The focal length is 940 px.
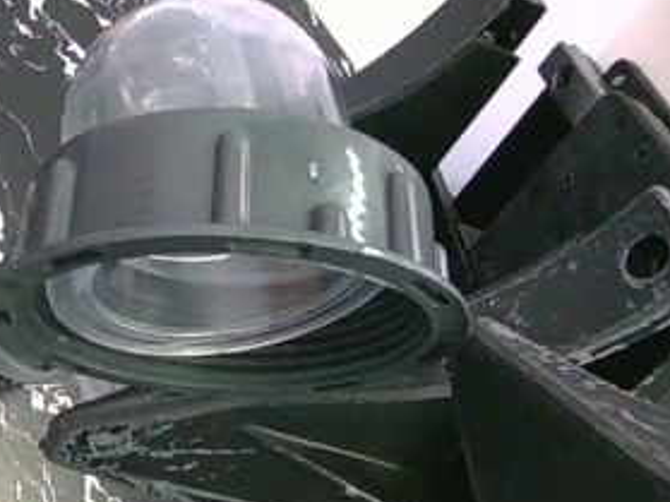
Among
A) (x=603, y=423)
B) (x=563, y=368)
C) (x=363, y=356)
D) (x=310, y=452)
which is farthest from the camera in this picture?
(x=310, y=452)

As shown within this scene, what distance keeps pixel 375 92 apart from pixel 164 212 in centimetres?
12.1

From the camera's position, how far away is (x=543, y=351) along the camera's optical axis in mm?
134

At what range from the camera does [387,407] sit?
0.183 m

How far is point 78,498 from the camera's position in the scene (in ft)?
1.342

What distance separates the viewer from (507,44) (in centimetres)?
21.9

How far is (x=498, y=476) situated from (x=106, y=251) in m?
0.061

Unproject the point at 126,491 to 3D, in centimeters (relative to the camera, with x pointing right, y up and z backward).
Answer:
(-9.8, -11.2, -43.1)

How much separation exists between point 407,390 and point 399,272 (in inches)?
2.24

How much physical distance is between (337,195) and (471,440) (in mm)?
47

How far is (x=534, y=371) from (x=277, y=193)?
0.040 m

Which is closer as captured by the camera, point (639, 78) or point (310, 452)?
point (310, 452)

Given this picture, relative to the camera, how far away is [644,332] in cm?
15.6

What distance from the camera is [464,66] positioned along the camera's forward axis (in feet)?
0.712

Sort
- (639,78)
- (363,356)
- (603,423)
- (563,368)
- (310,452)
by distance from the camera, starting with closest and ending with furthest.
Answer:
(603,423)
(563,368)
(363,356)
(310,452)
(639,78)

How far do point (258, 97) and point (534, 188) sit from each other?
0.089m

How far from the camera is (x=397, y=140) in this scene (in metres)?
0.226

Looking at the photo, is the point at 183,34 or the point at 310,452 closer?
the point at 183,34

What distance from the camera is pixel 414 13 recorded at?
2.573ft

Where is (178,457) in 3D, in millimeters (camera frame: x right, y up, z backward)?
(-31, -41, -184)

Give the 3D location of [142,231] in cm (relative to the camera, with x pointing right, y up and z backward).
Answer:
(-2.3, 0.2, -11.1)

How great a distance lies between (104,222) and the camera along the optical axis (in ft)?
0.373

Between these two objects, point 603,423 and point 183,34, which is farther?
point 183,34
